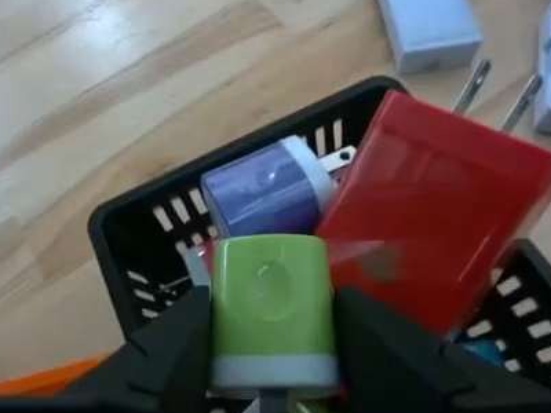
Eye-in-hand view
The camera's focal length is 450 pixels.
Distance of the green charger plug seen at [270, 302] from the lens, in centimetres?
9.4 centimetres
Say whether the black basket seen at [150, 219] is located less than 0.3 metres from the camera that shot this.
yes
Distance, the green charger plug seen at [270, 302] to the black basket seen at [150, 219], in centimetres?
6.7 centimetres
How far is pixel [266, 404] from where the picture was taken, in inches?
3.5 inches
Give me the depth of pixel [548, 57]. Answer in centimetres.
20.8 centimetres
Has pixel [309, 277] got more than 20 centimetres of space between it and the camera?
no
